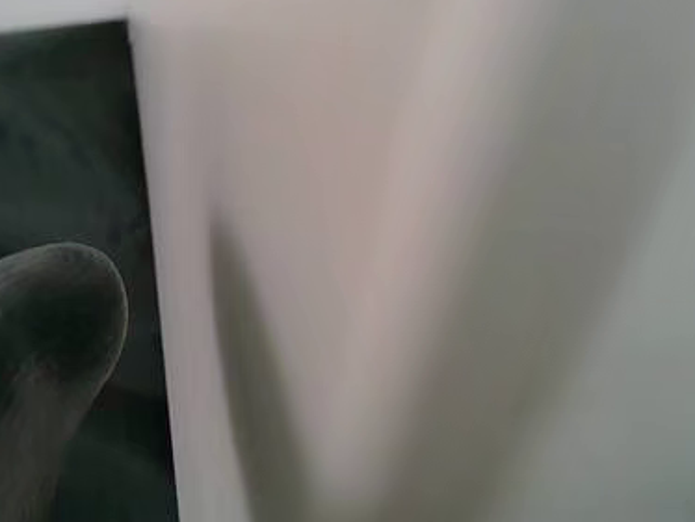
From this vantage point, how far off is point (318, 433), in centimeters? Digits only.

7.3

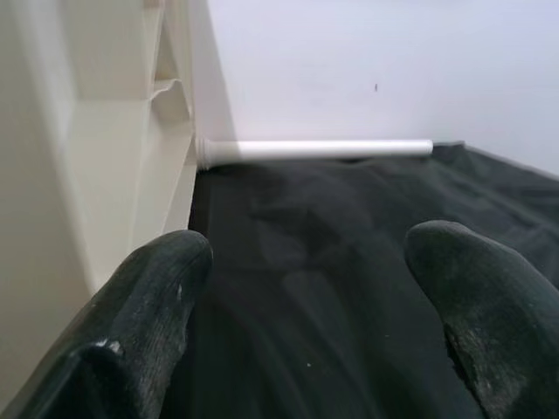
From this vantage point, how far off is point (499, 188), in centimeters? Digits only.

51.1

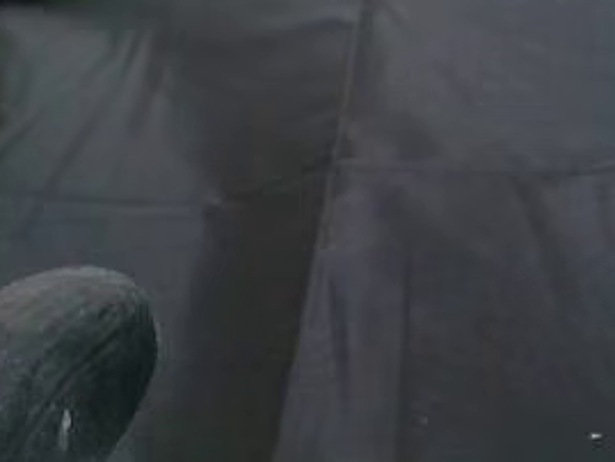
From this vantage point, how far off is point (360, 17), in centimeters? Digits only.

41.1

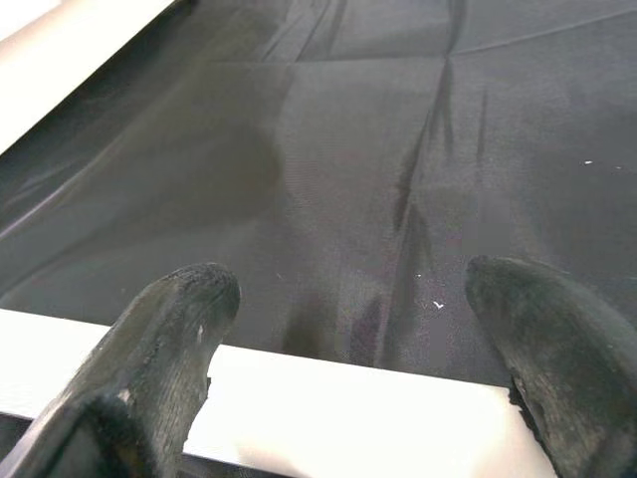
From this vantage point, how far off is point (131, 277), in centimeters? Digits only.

19.6

